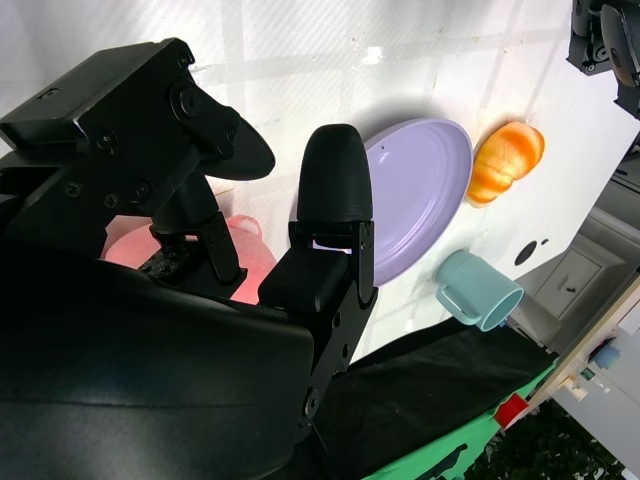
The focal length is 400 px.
is the spot at pixel 441,283 nearer to camera compared to the spot at pixel 471,370
[a] Yes [b] No
Answer: a
How much distance separates the camera from the spot at pixel 580,396?
[a] 0.808 metres [b] 1.362 metres [c] 2.295 metres [d] 3.867 metres
Answer: c
Can you tell how far the spot at pixel 528,251 is from the camera?
[a] 0.218 metres [b] 0.397 metres [c] 1.313 metres [d] 0.722 metres
Answer: d
What is the distance between the spot at pixel 528,251 and the spot at pixel 441,283, measured point to point?
[a] 1.239 metres [b] 0.585 metres [c] 2.625 metres [d] 0.276 metres
Answer: d
Give the depth of the spot at pixel 600,408 relative to the camera.
[a] 2.277 metres [b] 1.339 metres [c] 0.787 metres
Answer: a
Which would the camera see as farther away: the spot at pixel 535,222 or the spot at pixel 617,386?
[a] the spot at pixel 617,386 [b] the spot at pixel 535,222
Answer: a
Find the distance between the spot at pixel 535,222 and the spot at pixel 580,396.
[a] 2.219 metres [b] 0.786 metres [c] 1.570 metres [d] 1.111 metres
Answer: a
